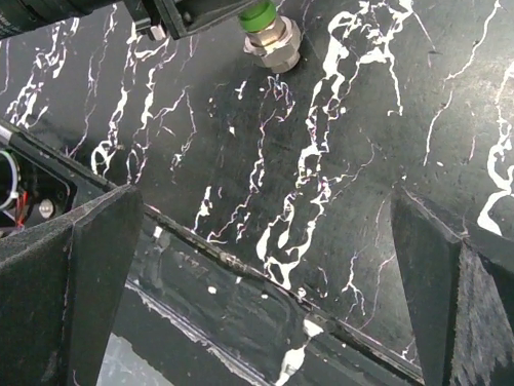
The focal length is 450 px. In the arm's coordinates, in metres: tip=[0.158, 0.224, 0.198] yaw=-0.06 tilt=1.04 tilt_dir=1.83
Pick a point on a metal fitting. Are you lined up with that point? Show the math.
Metal fitting: pixel (272, 44)
Going straight down, the gripper lands at: (396, 188)
Offset right in the image ≈ -0.077 m
Offset up in the image ≈ 0.104 m
Image right, in the arm's axes = (cos(yaw), sin(yaw)) = (cos(-0.06), sin(-0.06)) = (0.998, -0.060)
Image up, in the arm's axes = (-sin(yaw), cos(yaw)) = (0.060, 0.998)
Move = offset right × image right + offset up × image up = -0.077 × (0.998, -0.060) + 0.104 × (0.060, 0.998) = (-0.071, 0.108) m
New position = tip + move = (0.158, 0.224) + (-0.071, 0.108) = (0.087, 0.332) m
Length of the move = √((-0.071)² + 0.108²) = 0.129 m
Lined up (within 0.02 m)? 0.129 ≥ 0.02, so no
